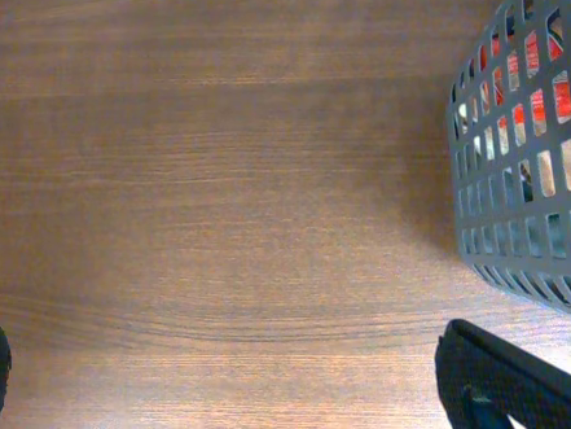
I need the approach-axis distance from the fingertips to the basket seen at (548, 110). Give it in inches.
6.1 in
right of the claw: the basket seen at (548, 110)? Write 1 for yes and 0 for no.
1
